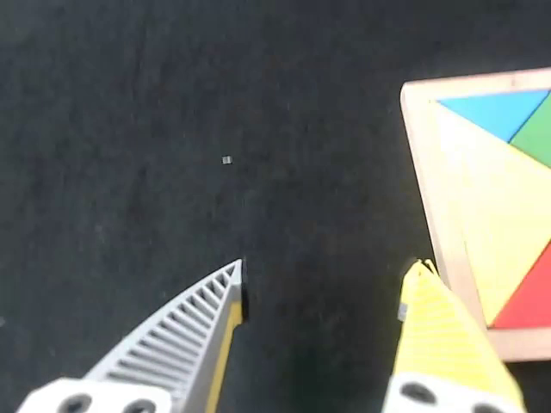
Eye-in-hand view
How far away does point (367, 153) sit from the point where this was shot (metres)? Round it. About 0.17 metres.
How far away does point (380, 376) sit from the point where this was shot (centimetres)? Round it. Close to 15 centimetres.
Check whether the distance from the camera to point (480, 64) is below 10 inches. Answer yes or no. Yes
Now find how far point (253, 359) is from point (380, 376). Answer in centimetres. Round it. Around 5 centimetres, point to point.
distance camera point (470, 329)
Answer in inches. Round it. The camera is 4 inches from point (470, 329).
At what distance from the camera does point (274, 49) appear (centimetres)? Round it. I'd estimate 20 centimetres.
